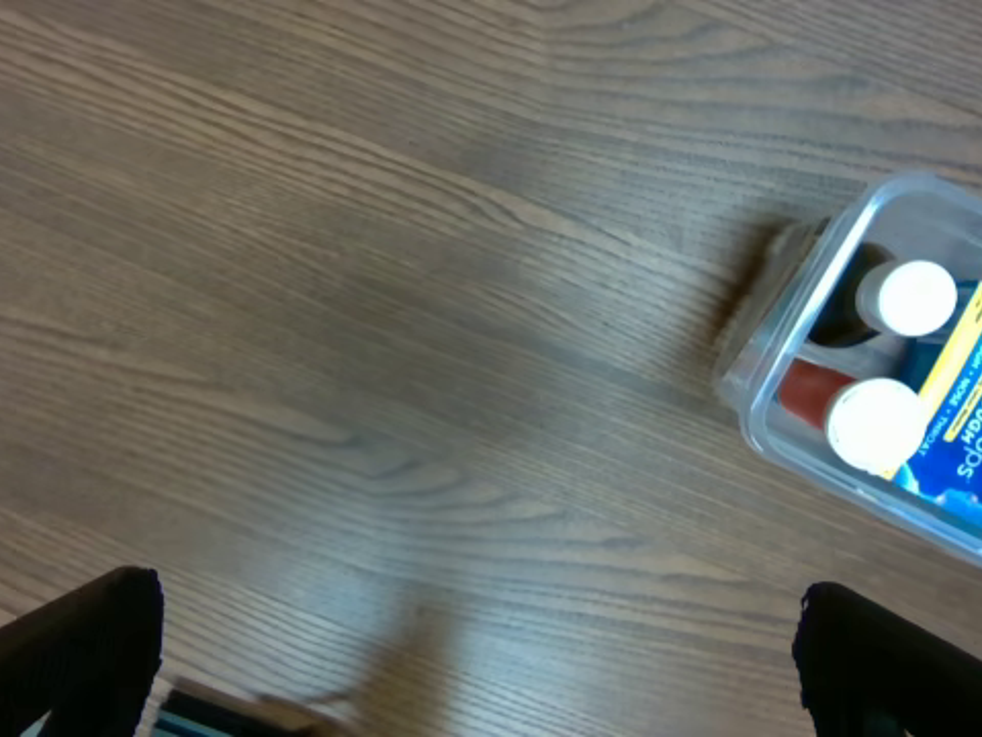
Determine the axial distance between the fingertips and the container near (917, 215). No need to be exact.
9 in
Operator check: the container near (917, 215) left or right of TCP?
Right
